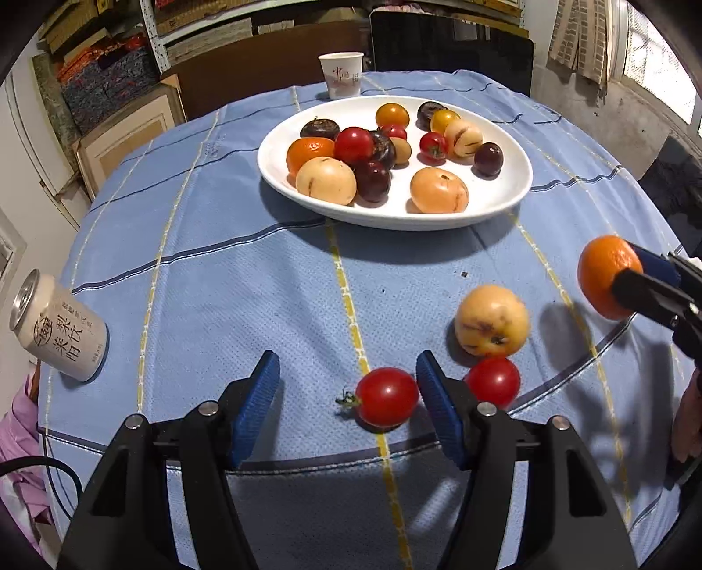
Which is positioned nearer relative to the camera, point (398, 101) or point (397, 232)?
point (397, 232)

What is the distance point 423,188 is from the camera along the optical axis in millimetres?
165

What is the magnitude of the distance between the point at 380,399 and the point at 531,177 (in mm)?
207

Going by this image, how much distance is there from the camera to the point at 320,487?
0.109m

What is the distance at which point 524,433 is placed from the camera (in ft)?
0.209

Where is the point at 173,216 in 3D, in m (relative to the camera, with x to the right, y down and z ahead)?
(-0.182, -0.076, 0.234)

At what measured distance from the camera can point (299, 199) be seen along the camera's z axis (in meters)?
0.167

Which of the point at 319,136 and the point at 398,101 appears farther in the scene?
the point at 398,101

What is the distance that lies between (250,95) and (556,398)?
133.1 cm

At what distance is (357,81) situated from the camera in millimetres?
347

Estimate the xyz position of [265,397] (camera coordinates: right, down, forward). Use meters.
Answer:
(-0.033, 0.044, 0.100)

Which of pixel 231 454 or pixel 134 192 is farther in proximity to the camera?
pixel 134 192

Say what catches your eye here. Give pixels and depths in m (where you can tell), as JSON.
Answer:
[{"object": "white plate", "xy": [505, 202]}, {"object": "drink can", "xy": [59, 333]}, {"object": "red tomato", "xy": [386, 397], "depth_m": 0.110}, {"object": "pale yellow fruit", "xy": [492, 320], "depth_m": 0.118}, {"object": "paper cup", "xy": [341, 75], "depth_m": 0.327}]

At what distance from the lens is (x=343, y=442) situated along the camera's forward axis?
12.2cm

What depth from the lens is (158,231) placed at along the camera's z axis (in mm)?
225

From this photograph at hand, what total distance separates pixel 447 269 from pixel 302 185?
4.42 inches

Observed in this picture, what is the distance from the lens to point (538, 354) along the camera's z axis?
13.5 centimetres

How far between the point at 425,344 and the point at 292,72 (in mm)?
1256
